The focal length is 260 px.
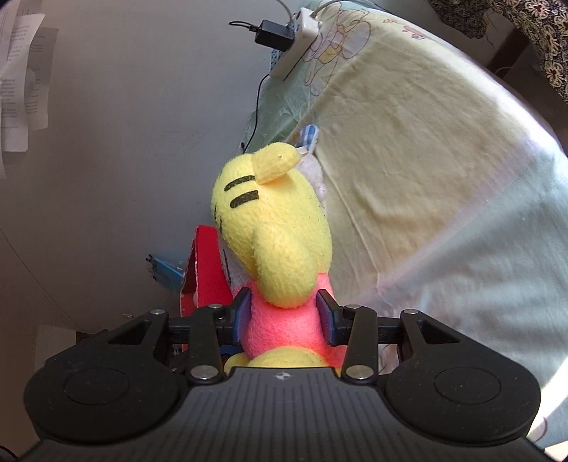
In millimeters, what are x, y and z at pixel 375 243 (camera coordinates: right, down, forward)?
(85, 13, 235)

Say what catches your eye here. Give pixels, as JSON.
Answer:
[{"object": "toy", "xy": [273, 227]}]

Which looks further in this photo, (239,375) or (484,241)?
(484,241)

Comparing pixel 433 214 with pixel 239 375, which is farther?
pixel 433 214

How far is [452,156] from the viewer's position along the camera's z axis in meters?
0.16

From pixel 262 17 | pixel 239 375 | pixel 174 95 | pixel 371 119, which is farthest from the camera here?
pixel 174 95

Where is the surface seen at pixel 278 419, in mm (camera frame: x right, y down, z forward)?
(-1, 38, 43)

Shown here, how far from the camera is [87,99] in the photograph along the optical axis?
523 mm

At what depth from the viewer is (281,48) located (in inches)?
16.27

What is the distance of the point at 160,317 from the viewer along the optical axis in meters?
0.08

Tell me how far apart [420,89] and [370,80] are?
80mm

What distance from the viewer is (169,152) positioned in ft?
2.48

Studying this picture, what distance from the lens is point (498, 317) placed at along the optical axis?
0.12 m

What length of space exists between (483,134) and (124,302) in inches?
77.56

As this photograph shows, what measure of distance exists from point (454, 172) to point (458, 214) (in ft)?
0.10

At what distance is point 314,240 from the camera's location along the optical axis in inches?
5.27

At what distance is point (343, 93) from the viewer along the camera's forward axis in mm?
305

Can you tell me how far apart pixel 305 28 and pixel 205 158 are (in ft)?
1.77
